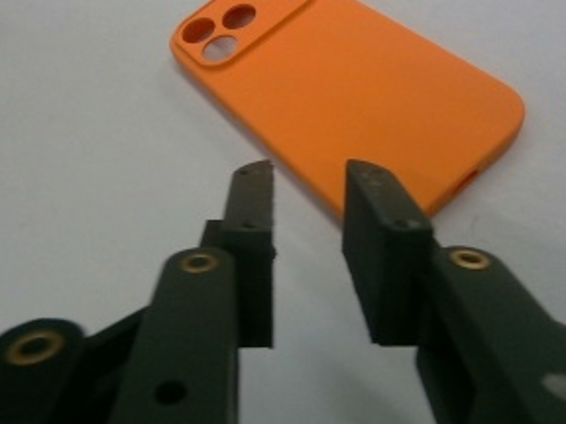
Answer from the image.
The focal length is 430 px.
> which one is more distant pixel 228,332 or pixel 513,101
Pixel 513,101 is the farther one.
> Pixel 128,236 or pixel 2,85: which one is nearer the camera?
pixel 128,236
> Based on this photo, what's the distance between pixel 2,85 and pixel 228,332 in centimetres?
Just about 25.8cm.
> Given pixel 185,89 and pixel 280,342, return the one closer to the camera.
Pixel 280,342 is closest.
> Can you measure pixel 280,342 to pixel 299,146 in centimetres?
Approximately 7.0cm.
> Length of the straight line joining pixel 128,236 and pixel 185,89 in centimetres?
Somewhere around 7.7cm.
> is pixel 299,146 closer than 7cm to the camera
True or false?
False
